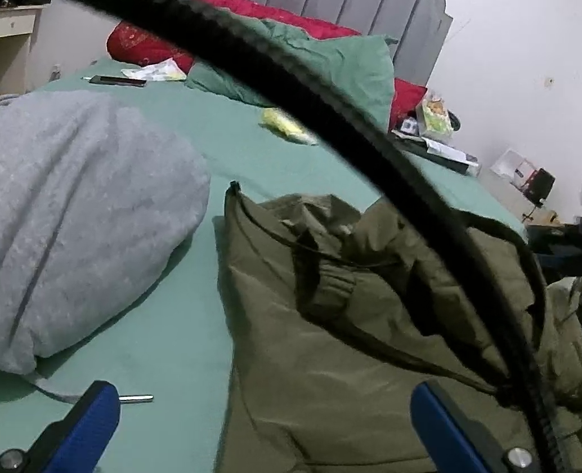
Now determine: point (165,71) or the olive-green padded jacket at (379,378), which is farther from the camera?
point (165,71)
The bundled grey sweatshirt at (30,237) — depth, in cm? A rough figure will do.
about 14 cm
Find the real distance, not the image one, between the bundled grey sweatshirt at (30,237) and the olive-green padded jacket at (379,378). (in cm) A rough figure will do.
about 25 cm
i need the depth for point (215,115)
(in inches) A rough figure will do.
about 29 in
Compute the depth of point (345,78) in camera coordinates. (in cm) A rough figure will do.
about 95 cm
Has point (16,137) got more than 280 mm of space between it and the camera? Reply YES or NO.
NO
